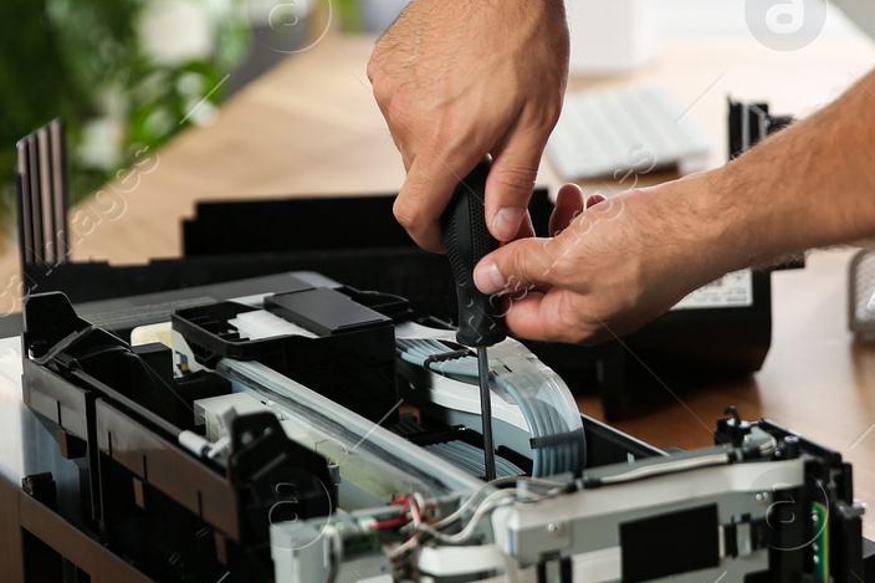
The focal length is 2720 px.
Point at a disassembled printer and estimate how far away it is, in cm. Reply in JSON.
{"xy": [389, 526], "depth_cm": 104.0}
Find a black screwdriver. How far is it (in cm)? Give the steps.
Position in the image: (469, 296)
Opposite edges: (465, 177), (494, 479)
Apparent span = sqrt((494 - 465)^2 + (479 - 177)^2) = 303 px
Actual span: about 13.5 cm
Depth = focal length * actual span / apparent span = 2720 * 13.5 / 303 = 121.2 cm
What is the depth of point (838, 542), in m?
1.086
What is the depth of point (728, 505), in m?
1.067
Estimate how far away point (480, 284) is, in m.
1.194
